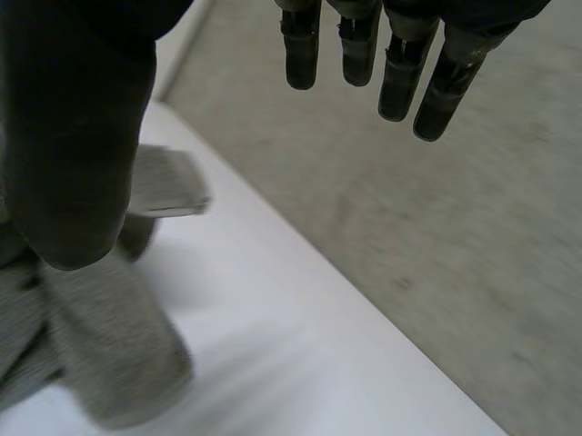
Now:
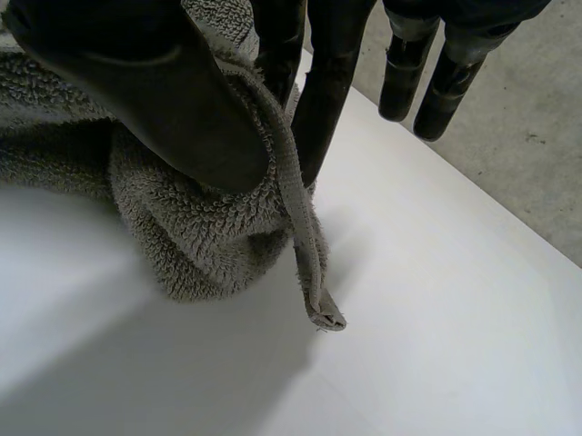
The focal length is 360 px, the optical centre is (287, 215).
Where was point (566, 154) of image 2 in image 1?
[556, 382]
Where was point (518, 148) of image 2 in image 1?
[507, 366]
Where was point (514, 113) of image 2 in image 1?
[499, 331]
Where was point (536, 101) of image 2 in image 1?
[520, 324]
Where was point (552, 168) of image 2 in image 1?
[543, 394]
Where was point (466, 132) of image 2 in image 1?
[455, 341]
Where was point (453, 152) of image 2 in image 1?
[443, 358]
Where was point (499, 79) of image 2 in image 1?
[483, 298]
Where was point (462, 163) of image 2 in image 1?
[453, 371]
